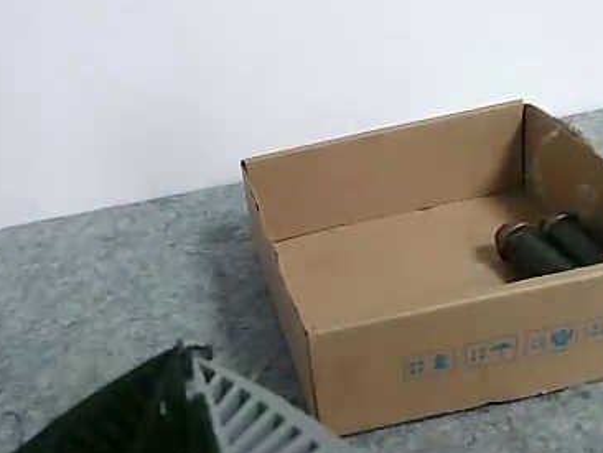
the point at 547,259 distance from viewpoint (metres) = 0.343
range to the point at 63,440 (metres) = 0.104
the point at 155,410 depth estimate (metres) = 0.114
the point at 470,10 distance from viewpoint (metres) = 0.456
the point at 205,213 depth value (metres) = 0.447
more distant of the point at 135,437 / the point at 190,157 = point at 190,157
